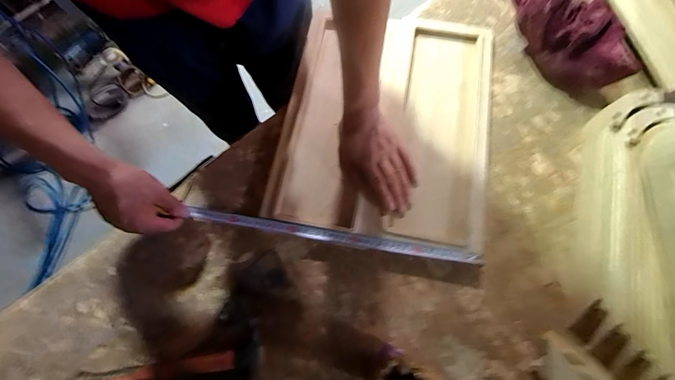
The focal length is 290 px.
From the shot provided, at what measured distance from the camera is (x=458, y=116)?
0.527 metres

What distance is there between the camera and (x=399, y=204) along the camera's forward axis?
0.466 m

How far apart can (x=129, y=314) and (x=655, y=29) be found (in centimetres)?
104.0

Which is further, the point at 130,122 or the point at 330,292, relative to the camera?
the point at 130,122

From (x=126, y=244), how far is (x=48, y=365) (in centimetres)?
18.8

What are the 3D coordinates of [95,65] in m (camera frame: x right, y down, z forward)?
(-1.279, -0.661, 1.511)

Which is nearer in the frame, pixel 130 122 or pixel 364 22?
pixel 364 22

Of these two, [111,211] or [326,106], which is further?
[326,106]

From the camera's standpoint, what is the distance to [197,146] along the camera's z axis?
1.488m

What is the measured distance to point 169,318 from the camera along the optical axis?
43.5 centimetres

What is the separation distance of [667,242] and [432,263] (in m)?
0.321

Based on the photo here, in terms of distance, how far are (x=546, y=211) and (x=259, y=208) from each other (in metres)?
0.483

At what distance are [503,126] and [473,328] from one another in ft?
1.166

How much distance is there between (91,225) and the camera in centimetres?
132.0

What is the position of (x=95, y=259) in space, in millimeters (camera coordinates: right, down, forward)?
(-397, 114, 468)

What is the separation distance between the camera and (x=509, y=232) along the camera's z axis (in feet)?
1.541

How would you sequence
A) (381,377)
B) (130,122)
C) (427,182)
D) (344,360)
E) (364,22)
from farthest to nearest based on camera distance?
(130,122)
(427,182)
(344,360)
(364,22)
(381,377)

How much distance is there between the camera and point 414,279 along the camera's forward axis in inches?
17.93

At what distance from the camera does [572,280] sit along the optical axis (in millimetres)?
441

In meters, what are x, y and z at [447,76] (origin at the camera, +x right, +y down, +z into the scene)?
(0.214, -0.222, 0.557)

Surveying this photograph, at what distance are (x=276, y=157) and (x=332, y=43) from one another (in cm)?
27.0

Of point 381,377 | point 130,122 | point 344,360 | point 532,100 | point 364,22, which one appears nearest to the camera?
point 381,377

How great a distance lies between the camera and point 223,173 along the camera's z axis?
0.510 meters
